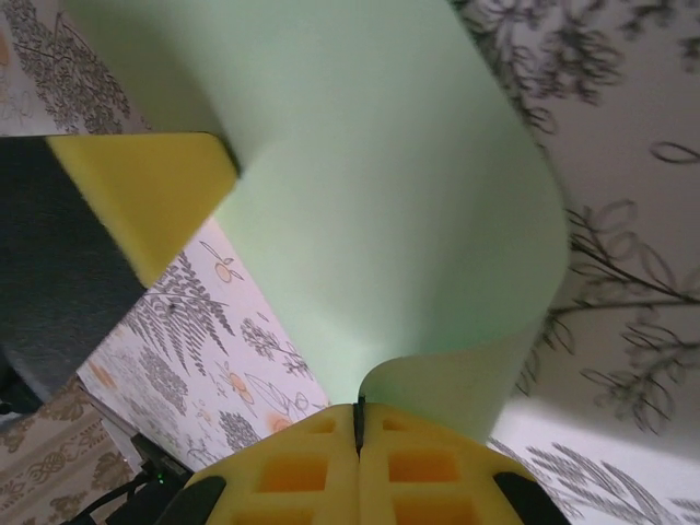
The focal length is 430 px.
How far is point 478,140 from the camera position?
0.231ft

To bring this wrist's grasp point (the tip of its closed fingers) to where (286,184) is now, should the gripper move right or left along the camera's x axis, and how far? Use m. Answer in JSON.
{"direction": "left", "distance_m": 0.018}

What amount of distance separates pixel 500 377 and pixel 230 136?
8.8 centimetres

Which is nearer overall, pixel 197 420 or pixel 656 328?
pixel 656 328

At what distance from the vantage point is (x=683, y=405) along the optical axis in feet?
0.230

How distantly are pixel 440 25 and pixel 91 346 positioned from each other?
0.094 metres

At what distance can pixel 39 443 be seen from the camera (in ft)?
1.924

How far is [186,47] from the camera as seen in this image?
107 millimetres

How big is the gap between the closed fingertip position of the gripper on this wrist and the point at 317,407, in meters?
0.067

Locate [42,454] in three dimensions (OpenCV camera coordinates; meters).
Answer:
(-0.434, 0.268, 0.589)

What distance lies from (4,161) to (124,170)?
2.0cm

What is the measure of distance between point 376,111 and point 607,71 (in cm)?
3.8

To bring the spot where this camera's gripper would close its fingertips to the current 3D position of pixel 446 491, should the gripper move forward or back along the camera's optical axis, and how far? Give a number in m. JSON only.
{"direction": "back", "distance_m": 0.035}

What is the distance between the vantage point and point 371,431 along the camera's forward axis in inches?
2.98

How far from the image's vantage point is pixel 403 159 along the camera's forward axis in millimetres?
81

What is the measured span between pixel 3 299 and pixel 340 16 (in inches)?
3.37

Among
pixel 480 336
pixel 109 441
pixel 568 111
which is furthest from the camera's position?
pixel 109 441

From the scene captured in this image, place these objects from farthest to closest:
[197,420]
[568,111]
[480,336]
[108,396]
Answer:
[108,396], [197,420], [480,336], [568,111]

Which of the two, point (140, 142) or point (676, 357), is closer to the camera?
point (676, 357)

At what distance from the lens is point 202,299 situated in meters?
0.176

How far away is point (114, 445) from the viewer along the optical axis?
65.7cm

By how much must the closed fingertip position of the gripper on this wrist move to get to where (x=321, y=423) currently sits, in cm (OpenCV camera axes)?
(-0.7, -0.5, -1.3)

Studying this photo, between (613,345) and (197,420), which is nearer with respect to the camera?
(613,345)

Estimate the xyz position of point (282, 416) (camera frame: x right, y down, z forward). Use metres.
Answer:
(-0.030, 0.066, 0.181)

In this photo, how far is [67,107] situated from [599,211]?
0.195 metres

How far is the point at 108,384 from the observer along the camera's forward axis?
43.5 centimetres

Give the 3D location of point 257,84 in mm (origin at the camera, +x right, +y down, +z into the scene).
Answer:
(-22, -41, 97)
